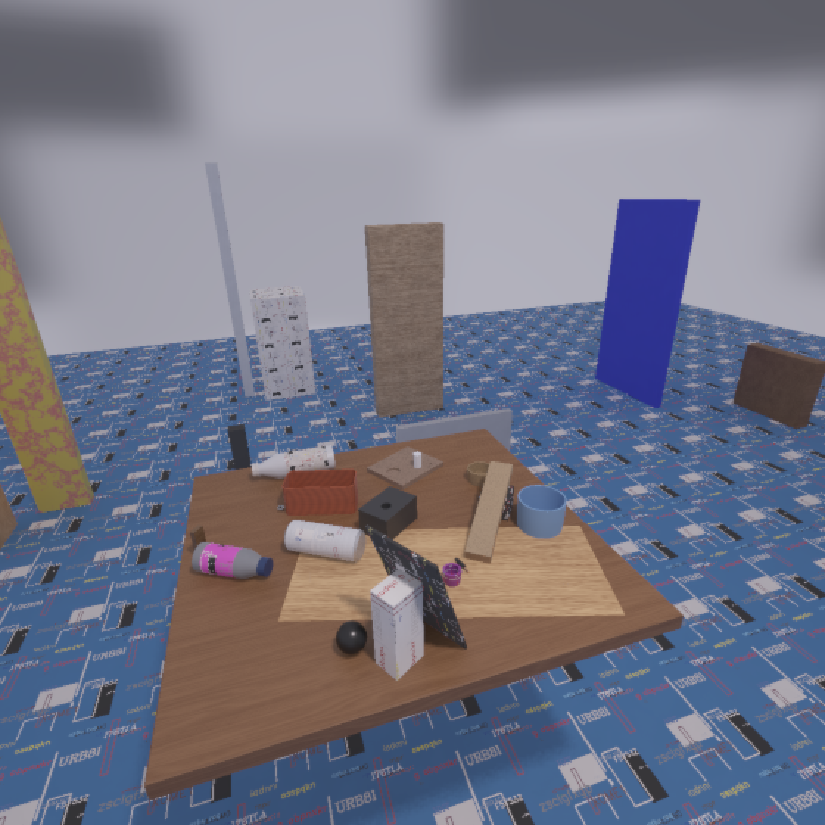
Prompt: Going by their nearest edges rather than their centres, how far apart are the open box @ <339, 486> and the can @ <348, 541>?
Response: 7.1cm

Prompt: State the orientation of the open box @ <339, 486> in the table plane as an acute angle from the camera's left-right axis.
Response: 1 deg

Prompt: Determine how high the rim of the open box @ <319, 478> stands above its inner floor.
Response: 6.2cm

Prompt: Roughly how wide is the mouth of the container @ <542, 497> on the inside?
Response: 8.1cm

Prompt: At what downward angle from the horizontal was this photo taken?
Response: 24 deg

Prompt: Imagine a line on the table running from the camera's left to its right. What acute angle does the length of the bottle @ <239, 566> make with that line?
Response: 14 deg

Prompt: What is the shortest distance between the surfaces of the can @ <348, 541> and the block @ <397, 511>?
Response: 3.0cm

